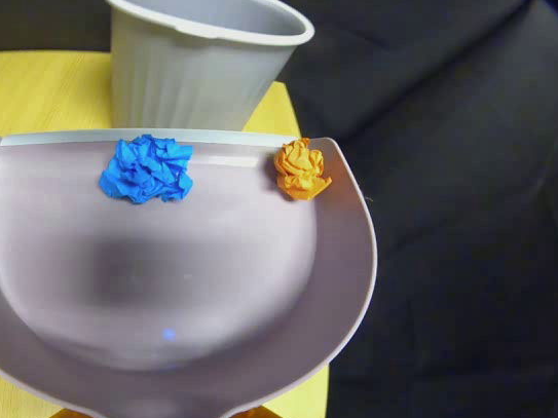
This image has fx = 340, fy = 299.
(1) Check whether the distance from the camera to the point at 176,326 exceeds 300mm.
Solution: no
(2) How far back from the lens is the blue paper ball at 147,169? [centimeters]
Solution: 15.8
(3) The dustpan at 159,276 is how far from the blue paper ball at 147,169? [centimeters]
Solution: 6.3
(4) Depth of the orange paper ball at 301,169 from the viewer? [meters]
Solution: 0.184
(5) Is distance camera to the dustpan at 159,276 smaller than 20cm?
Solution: yes
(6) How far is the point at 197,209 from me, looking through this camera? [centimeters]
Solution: 17.5
